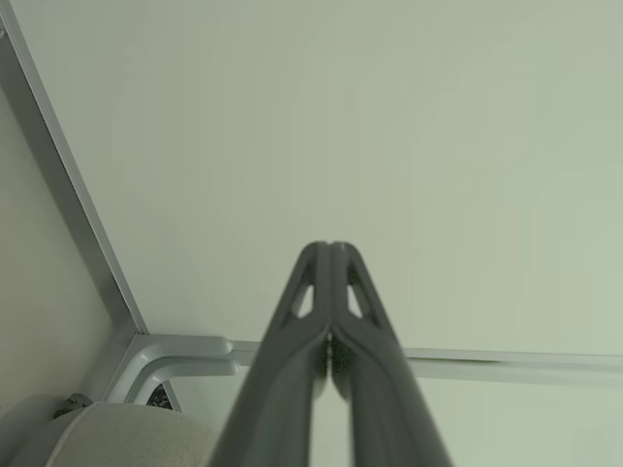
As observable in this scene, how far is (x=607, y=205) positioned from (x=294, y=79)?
1.416ft

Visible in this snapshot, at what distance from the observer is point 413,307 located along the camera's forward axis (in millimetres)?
774

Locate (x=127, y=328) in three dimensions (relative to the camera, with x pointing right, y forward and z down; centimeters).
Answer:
(-34.7, 90.6, 18.2)

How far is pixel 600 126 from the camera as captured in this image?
54.7 cm

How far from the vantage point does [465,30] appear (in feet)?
1.656

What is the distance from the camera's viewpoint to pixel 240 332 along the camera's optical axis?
849 millimetres

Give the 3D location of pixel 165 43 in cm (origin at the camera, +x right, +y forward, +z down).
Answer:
(-16.9, 55.3, -22.1)

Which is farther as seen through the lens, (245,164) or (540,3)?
(245,164)

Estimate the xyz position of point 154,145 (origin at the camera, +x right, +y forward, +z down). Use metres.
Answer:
(-0.209, 0.641, -0.117)

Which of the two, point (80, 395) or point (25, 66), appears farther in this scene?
point (80, 395)

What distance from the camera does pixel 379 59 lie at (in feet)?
1.763

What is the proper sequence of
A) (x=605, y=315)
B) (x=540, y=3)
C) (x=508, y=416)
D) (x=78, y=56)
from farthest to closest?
(x=508, y=416), (x=605, y=315), (x=78, y=56), (x=540, y=3)

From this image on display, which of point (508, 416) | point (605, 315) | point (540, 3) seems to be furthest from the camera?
point (508, 416)

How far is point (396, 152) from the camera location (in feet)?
1.990

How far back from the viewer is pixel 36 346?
2.158 ft

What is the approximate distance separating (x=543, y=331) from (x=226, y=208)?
54.0cm

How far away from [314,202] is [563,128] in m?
0.324

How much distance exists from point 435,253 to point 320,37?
34.6 centimetres

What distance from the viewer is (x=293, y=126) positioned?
1.970ft

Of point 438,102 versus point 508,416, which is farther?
point 508,416

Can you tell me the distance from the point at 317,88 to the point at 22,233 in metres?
0.428

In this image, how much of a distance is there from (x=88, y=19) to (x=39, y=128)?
180 mm

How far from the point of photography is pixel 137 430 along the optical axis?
595 millimetres
